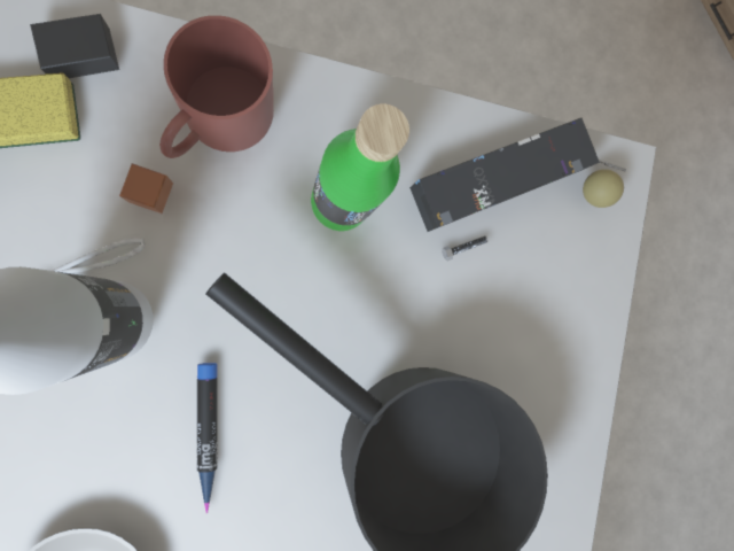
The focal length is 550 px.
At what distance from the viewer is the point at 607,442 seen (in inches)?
23.03

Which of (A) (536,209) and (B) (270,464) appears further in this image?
(A) (536,209)

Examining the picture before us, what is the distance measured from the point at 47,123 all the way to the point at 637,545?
1.777m

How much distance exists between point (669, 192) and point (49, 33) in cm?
167.2

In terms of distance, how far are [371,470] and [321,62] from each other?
0.407m

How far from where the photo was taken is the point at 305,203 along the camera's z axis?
54.8cm

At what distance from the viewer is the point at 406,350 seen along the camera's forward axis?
55.6cm

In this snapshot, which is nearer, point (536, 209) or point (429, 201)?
point (429, 201)

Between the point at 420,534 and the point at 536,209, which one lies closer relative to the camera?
the point at 420,534

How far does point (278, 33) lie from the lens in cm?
150.5

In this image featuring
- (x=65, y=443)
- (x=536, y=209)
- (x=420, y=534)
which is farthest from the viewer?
(x=536, y=209)

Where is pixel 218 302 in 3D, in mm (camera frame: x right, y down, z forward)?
(-111, 20, 415)

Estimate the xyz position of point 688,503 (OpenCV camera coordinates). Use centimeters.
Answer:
(94.2, 66.6, 162.3)

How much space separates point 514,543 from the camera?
473mm

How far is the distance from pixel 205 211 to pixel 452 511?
381 mm

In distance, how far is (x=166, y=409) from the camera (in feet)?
1.698

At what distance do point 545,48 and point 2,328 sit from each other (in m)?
1.670

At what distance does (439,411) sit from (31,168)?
450 mm

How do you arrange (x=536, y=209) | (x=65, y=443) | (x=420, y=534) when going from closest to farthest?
(x=65, y=443) → (x=420, y=534) → (x=536, y=209)

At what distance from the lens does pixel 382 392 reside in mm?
499

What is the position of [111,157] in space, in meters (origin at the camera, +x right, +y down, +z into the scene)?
(-0.240, -0.111, 0.522)

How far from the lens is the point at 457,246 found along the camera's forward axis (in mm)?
563

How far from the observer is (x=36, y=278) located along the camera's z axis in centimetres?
32.4
